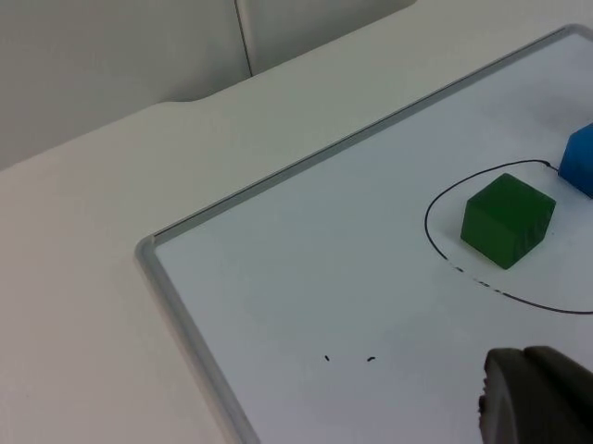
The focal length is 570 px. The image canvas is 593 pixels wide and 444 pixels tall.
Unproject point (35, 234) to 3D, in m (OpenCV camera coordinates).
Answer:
(-0.267, 0.002, 0.579)

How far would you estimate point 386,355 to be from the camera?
442mm

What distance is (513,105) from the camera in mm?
614

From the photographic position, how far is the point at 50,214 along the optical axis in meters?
0.597

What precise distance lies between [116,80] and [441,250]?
42.1 cm

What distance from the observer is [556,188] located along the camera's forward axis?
1.742 ft

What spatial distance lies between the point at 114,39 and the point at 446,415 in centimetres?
51.4

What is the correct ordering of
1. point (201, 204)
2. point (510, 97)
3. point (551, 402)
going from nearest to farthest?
point (551, 402), point (201, 204), point (510, 97)

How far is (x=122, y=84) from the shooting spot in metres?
0.671

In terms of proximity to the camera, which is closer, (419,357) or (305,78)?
(419,357)

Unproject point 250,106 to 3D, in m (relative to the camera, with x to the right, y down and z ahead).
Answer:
(-0.059, -0.150, 0.678)

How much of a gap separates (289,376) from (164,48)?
428mm

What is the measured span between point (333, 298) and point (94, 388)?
206mm

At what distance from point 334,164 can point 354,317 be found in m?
0.188

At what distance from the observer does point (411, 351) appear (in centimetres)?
44.2

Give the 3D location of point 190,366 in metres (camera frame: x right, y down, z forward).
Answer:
(-0.088, 0.108, 0.459)

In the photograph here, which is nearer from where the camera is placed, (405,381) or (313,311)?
(405,381)

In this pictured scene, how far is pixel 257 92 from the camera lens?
2.287 feet

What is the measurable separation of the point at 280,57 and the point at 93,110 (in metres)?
0.254

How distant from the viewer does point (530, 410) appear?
9.1 centimetres

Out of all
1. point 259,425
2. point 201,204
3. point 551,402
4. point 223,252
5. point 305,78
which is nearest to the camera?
point 551,402

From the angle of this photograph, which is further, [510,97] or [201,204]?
[510,97]

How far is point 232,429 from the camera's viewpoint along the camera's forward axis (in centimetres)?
42.1
